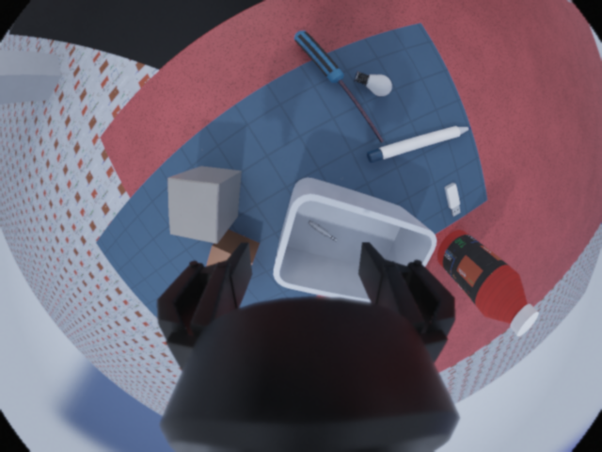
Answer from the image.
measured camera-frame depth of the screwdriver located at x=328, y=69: 6.3 inches
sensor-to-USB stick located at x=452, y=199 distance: 8.4 inches
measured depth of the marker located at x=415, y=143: 7.4 inches
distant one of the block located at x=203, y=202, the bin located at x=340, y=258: The bin
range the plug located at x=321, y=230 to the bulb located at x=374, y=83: 6.1 inches
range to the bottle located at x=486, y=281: 6.2 inches
